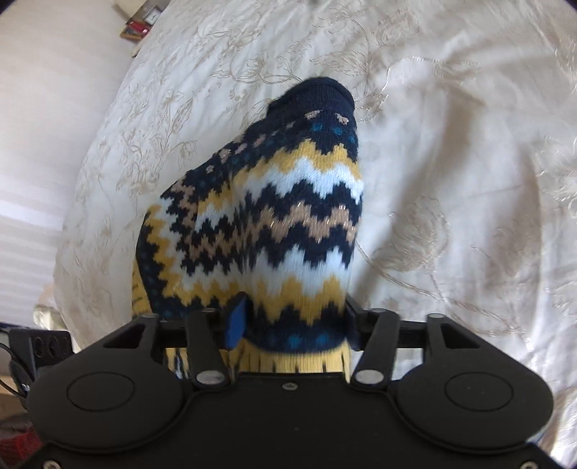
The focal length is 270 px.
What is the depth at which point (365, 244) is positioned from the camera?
0.568ft

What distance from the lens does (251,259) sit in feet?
0.42

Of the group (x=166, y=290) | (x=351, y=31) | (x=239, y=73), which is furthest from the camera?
(x=239, y=73)

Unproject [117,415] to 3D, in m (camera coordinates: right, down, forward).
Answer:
(-0.036, 0.037, 0.037)

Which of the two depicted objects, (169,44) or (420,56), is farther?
(169,44)

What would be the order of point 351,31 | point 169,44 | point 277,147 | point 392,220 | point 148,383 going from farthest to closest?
point 169,44
point 351,31
point 392,220
point 277,147
point 148,383

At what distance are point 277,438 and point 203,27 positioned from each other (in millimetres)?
664

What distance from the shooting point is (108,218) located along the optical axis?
17.52 inches

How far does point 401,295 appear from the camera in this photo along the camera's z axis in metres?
0.15

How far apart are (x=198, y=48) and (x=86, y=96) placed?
54.85 inches

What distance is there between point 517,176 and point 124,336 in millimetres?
218

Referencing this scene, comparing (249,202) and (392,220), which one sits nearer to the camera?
(249,202)

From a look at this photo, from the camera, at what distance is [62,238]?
0.58 meters

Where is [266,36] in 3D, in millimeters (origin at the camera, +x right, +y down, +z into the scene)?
(-36, -279, 296)

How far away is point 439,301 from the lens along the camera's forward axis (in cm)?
13.9

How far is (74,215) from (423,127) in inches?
32.59

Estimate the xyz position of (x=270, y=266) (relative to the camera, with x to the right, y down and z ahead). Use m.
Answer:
(-0.010, 0.013, 0.121)

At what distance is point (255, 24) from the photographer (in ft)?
1.04

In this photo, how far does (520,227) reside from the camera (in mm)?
116

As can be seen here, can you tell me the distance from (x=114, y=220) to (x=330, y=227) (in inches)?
18.64

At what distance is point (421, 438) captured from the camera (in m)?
0.04

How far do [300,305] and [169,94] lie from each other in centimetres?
47.7

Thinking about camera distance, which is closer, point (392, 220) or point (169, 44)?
point (392, 220)
